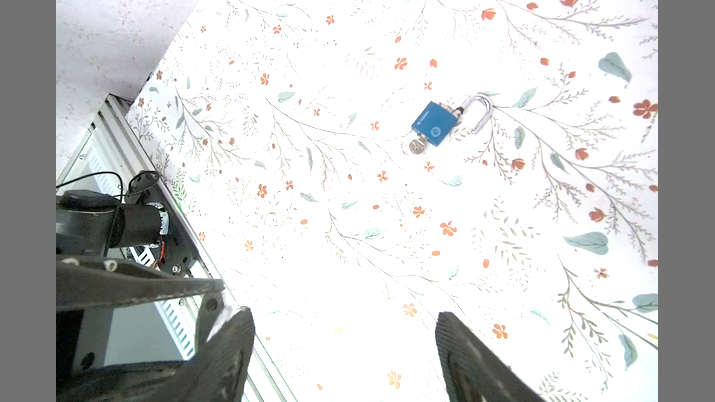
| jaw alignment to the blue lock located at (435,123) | Right by 0.10m, up by 0.04m. |
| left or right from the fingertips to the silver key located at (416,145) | Right. |
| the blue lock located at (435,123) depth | 0.26m. |
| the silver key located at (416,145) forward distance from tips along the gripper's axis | 0.20m. |
